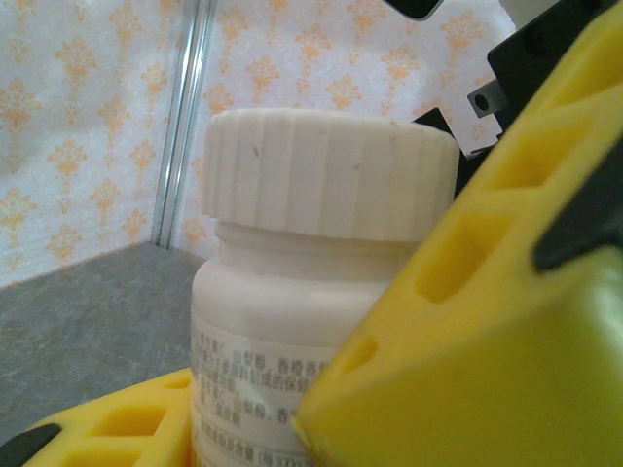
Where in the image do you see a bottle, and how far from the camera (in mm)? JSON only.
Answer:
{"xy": [283, 322], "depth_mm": 51}

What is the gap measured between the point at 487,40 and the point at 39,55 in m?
0.572

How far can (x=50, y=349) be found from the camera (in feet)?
1.299

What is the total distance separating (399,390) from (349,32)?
639mm

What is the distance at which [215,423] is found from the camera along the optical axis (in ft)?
0.188

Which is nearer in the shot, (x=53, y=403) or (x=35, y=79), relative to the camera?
(x=53, y=403)

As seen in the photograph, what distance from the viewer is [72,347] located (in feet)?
1.337

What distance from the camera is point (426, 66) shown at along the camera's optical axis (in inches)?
22.19

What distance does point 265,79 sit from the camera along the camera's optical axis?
0.634 meters

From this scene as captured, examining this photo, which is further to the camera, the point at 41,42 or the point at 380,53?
the point at 380,53

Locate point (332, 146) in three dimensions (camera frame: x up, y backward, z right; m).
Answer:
(0.011, -0.048, 0.003)

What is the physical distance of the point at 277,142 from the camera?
49 mm

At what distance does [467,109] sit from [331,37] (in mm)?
236

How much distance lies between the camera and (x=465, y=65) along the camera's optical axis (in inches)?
21.63

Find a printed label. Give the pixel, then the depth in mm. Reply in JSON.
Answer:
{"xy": [244, 374], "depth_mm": 54}

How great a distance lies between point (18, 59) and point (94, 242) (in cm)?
27.9

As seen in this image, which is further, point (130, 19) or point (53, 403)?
point (130, 19)

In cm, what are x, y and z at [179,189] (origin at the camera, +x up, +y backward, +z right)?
(8.4, -71.4, -23.8)

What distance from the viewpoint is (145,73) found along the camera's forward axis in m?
0.585
